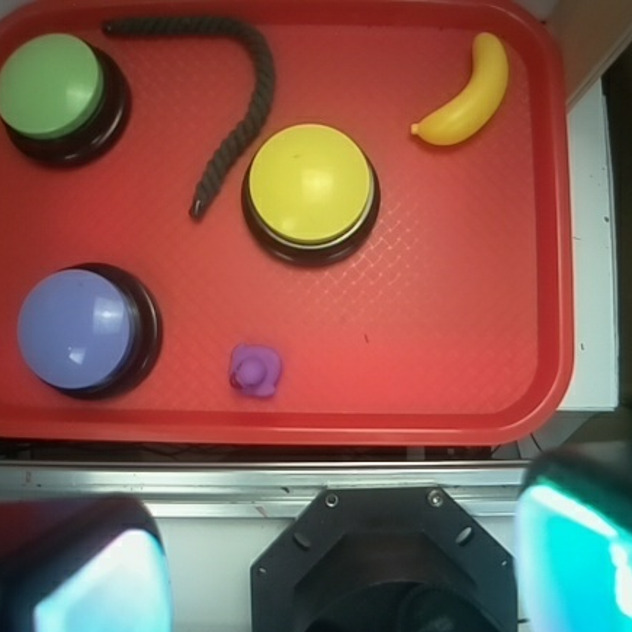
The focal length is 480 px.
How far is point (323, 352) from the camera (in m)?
0.314
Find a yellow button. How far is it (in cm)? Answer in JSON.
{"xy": [311, 185], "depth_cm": 28.2}
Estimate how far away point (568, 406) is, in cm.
32.5
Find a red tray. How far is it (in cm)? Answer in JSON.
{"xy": [549, 218], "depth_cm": 32.1}
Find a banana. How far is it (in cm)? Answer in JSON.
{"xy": [468, 98], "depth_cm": 31.3}
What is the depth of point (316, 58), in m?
0.329
